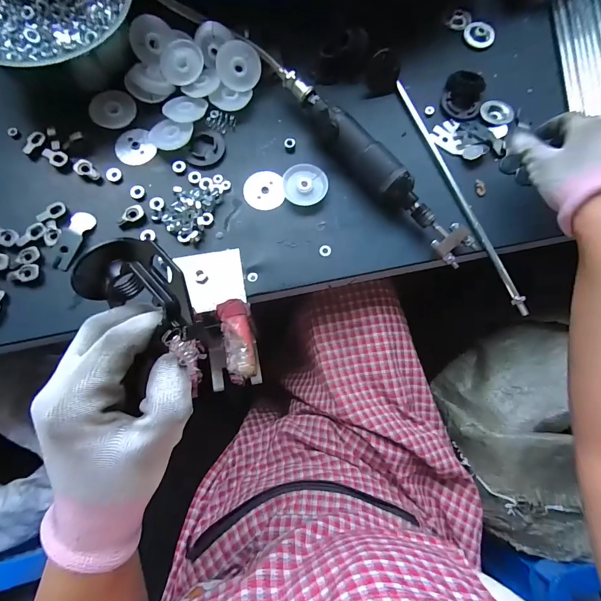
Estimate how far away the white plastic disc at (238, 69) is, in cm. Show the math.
Edges: (237, 39), (237, 92)
Physical size parallel to the image plane ≈ 6.0 cm
Size in the image = 92 − 39 = 53 px
Focal length ≈ 330 px
Depth = focal length × physical size / size in the image = 330 × 6.0 / 53 = 37.4 cm
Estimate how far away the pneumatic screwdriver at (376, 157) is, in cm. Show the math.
Edges: (278, 72), (456, 249)
Physical size parallel to the image plane ≈ 27.0 cm
Size in the image = √((456 − 278)² + (249 − 72)²) = 251 px
Depth = focal length × physical size / size in the image = 330 × 27.0 / 251 = 35.5 cm
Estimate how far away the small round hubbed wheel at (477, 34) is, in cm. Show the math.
Edges: (462, 34), (495, 34)
Physical size parallel to the image plane ≈ 4.3 cm
Size in the image = 495 − 462 = 33 px
Depth = focal length × physical size / size in the image = 330 × 4.3 / 33 = 43.0 cm
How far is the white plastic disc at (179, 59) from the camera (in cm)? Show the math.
Edges: (182, 39), (182, 86)
Physical size parallel to the image plane ≈ 5.5 cm
Size in the image = 86 − 39 = 47 px
Depth = focal length × physical size / size in the image = 330 × 5.5 / 47 = 38.6 cm
